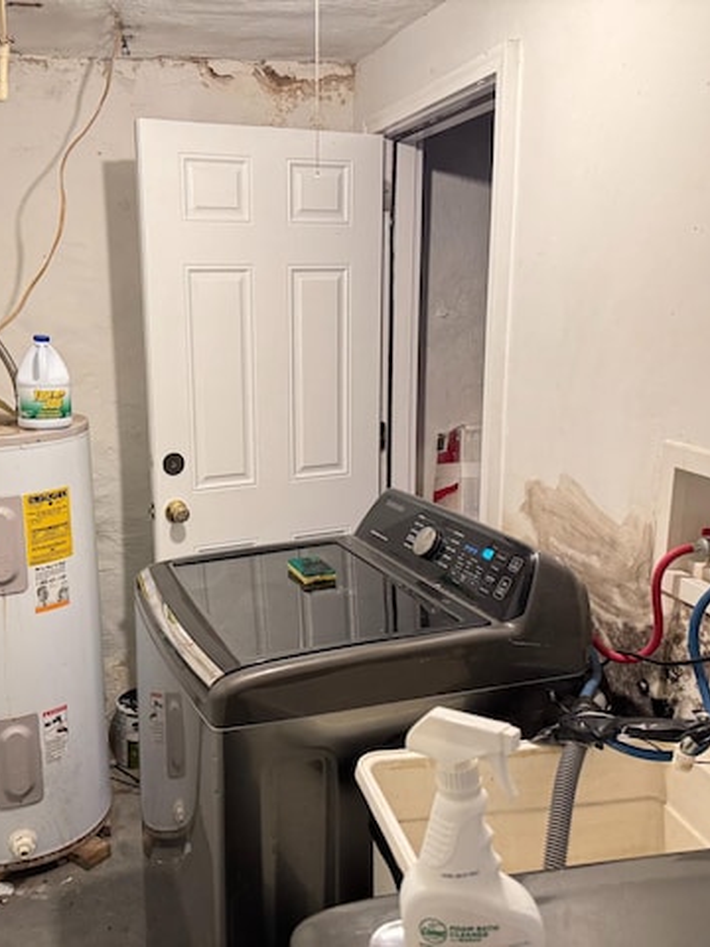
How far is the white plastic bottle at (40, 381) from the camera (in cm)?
198.5
